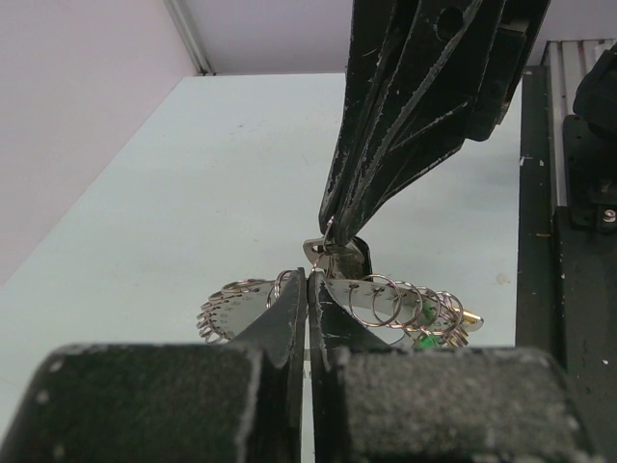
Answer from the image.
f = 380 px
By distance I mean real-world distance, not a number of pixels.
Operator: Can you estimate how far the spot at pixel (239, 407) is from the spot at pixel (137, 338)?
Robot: around 49.6 centimetres
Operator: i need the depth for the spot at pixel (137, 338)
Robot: around 46.7 centimetres
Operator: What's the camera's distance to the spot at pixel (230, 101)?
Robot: around 76.0 centimetres
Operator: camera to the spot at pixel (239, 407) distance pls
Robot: around 3.3 centimetres
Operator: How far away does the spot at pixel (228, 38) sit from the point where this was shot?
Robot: around 84.2 centimetres
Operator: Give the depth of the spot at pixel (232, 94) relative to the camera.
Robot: around 77.8 centimetres
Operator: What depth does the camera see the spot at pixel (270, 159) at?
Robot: around 62.1 centimetres
